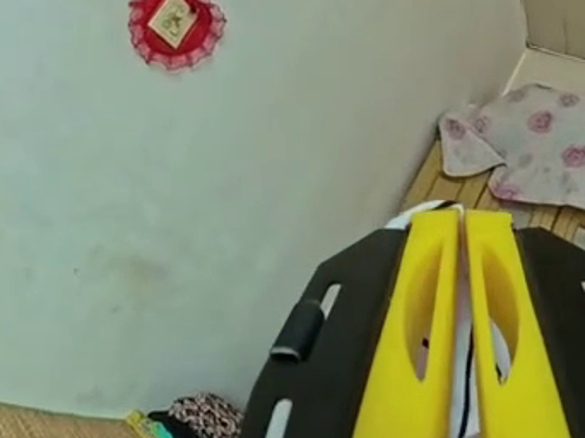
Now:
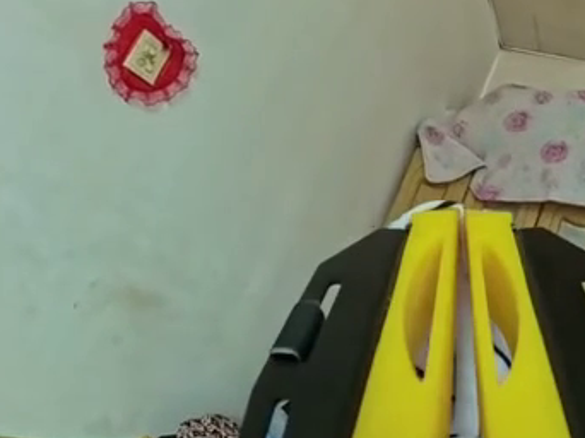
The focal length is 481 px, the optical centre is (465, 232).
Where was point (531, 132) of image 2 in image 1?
[554, 134]
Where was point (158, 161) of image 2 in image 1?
[174, 129]
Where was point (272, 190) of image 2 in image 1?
[288, 169]
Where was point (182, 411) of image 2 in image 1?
[176, 388]
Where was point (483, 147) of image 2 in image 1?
[504, 145]
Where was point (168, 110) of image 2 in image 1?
[190, 76]
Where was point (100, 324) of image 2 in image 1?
[99, 292]
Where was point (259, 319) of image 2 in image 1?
[263, 299]
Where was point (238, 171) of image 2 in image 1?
[255, 147]
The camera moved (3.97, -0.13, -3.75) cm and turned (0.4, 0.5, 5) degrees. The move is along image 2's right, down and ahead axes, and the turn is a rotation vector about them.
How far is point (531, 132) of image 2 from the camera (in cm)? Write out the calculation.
Same point in image 1: (554, 134)
Lens distortion: small
Without the rotation = (554, 134) rotated by (-0.4, -0.5, -5) degrees = (541, 130)
Disparity in x = 541 - 531 = 10 px
Pixels from centre = 541 - 465 = 76 px
Depth = (focal length · move right - pixels from centre · move ahead) / disparity = (481 · 3.97 - 76 · (-3.75)) / 10 = (1909.57 - (-285)) / 10 = 2194.57 / 10 = 219.5 cm
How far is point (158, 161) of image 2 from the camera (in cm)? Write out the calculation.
Same point in image 1: (174, 129)
Lens distortion: too large to triangulate
Depth ≈ 112.4 cm
